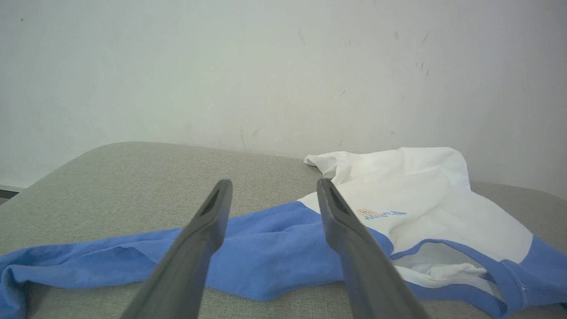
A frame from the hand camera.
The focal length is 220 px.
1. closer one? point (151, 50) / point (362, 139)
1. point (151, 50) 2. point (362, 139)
1.
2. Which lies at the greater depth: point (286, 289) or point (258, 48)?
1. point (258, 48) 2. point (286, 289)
1.
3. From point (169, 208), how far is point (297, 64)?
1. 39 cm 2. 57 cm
1.
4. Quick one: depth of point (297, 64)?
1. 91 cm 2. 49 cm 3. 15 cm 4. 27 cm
2.
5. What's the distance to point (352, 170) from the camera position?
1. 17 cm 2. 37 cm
2.
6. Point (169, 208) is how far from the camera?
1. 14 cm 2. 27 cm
2.
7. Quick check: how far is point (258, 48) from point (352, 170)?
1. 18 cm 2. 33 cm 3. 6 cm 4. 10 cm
2.
